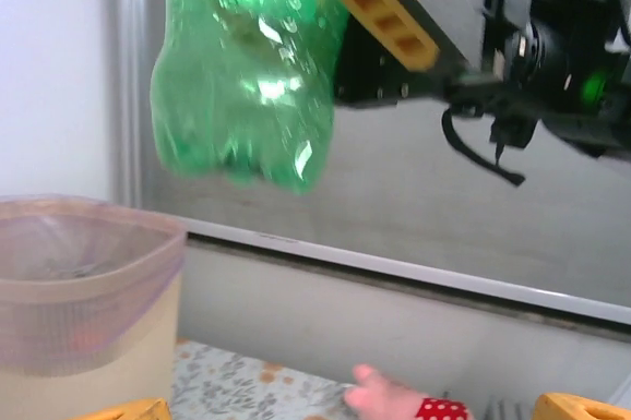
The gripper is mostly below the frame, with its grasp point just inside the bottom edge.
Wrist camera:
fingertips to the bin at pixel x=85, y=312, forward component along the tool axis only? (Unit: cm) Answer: 25.4 cm or so.
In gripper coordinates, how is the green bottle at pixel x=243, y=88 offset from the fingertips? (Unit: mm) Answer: Shift 31 mm to the left, 63 mm up and 63 mm forward.
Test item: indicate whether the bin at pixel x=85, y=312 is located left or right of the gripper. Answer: Left, judging by the image.
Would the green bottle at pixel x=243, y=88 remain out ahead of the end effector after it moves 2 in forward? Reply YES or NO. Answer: YES
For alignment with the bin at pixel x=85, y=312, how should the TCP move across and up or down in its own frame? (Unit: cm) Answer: To line the gripper up with the bin at pixel x=85, y=312 in its own frame, it should move 23.6 cm to the left and 13.7 cm down.
